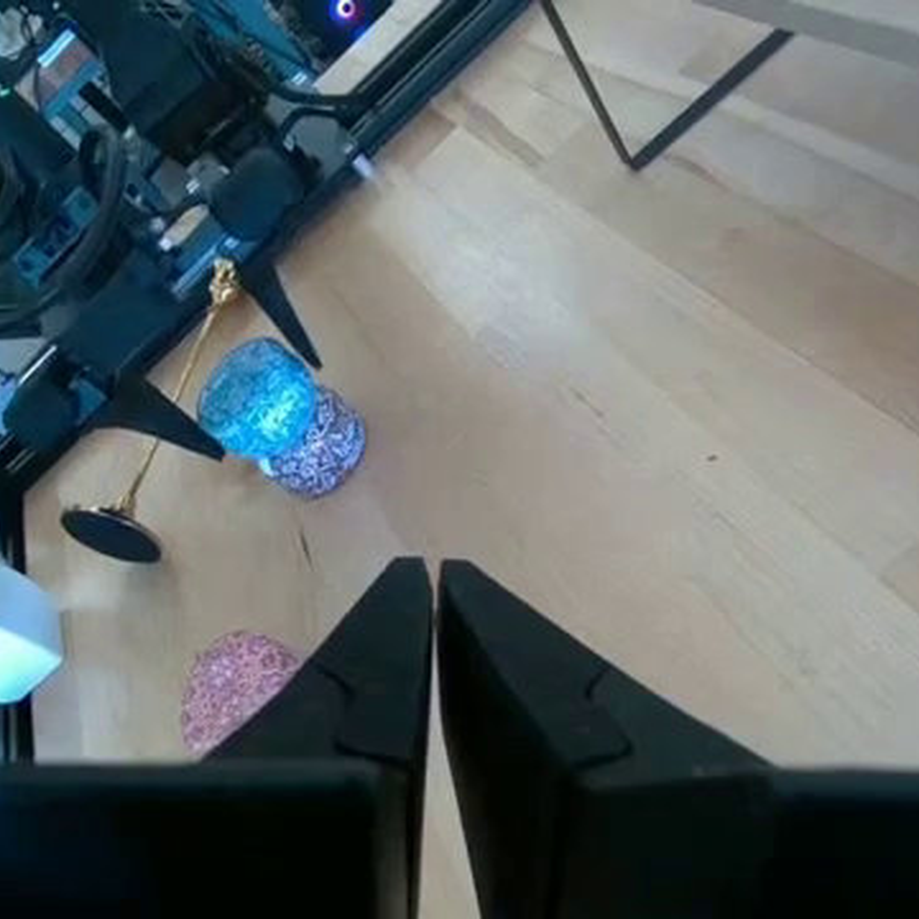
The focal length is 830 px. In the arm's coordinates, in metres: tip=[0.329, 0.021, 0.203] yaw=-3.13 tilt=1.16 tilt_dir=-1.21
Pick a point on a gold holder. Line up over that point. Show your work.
Gold holder: pixel (105, 527)
Where the gripper would land: (846, 885)
Error right in the picture: about -0.339 m
Error up in the picture: about 0.233 m
Picture right, in the arm's axes = (cos(yaw), sin(yaw)) = (cos(-3.13), sin(-3.13)) = (-1.000, -0.012)
Picture up, in the arm's axes = (-sin(yaw), cos(yaw)) = (0.012, -1.000)
Move = error right * picture right + error up * picture up = -0.339 * (-1.000, -0.012) + 0.233 * (0.012, -1.000) = (0.342, -0.229) m
New position = tip + move = (0.329, 0.021) + (0.342, -0.229) = (0.671, -0.208) m
Distance to move = sqrt(0.342^2 + (-0.229)^2) = 0.412 m
Lined up to begin with (within 0.02 m)? 0.412 >= 0.02, so no
